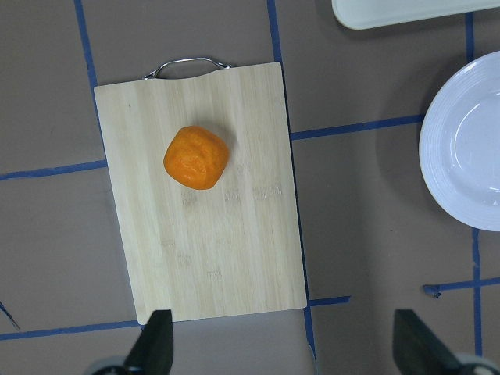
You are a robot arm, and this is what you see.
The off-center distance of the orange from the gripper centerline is 7.5 centimeters to the left.
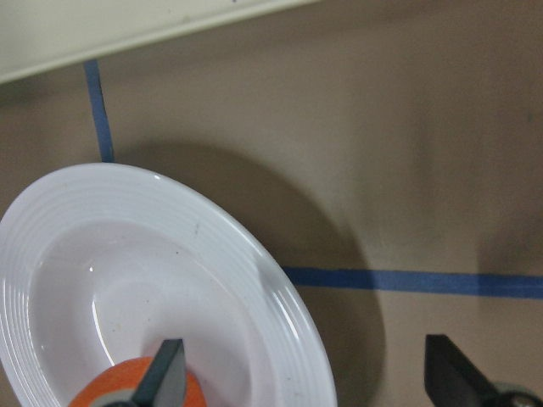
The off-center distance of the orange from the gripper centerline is 8.8 centimeters to the left.
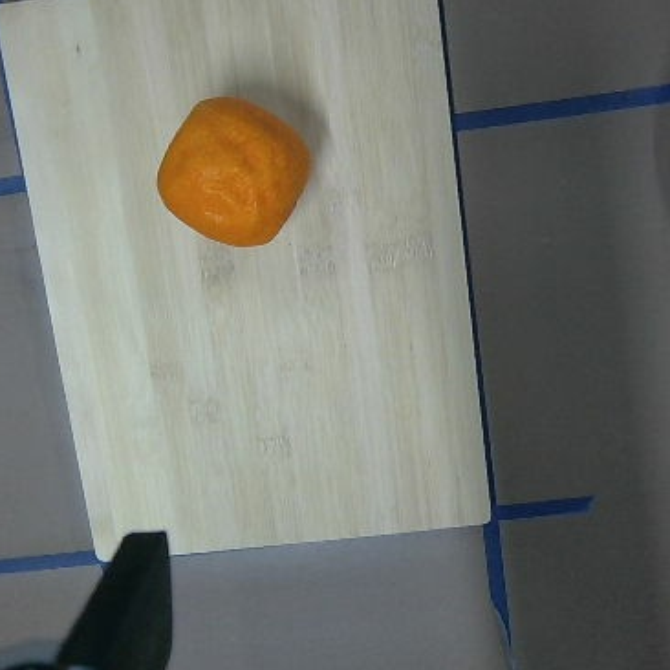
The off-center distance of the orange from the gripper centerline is 7.2 centimeters to the left.
